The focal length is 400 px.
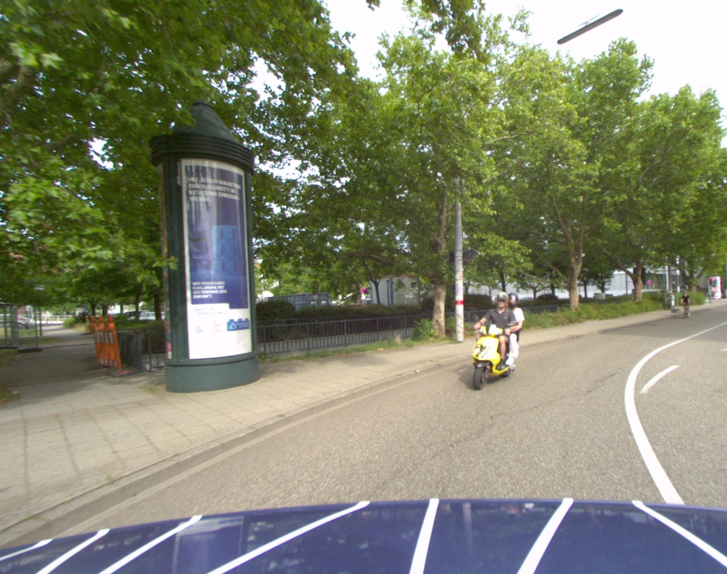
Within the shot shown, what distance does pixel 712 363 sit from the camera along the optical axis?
7889 mm

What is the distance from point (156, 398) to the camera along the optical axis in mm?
7867

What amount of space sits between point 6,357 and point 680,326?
30.1 metres

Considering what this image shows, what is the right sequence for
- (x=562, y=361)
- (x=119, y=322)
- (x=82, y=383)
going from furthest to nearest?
1. (x=119, y=322)
2. (x=82, y=383)
3. (x=562, y=361)

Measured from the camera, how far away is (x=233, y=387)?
777 cm

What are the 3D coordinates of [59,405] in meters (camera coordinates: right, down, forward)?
(-5.06, 2.06, 7.84)

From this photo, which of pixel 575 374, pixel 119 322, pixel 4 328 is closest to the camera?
pixel 575 374

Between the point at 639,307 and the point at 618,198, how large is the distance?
1264 cm

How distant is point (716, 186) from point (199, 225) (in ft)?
114

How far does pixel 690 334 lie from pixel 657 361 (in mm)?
7761

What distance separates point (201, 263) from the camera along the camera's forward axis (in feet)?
24.0

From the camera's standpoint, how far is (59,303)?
28.9 m

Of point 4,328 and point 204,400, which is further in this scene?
point 4,328

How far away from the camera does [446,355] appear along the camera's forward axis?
10888mm

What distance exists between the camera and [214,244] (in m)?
7.41

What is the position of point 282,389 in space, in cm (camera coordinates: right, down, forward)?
(-139, 191, 764)

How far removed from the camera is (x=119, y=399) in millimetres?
8029

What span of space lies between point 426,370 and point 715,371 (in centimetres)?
620

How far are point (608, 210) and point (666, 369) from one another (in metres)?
12.6

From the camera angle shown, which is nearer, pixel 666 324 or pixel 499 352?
pixel 499 352

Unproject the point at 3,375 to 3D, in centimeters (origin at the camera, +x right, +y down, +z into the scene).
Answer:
(-950, 246, 1273)

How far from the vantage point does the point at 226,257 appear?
24.7 feet

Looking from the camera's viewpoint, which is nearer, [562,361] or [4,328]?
[562,361]
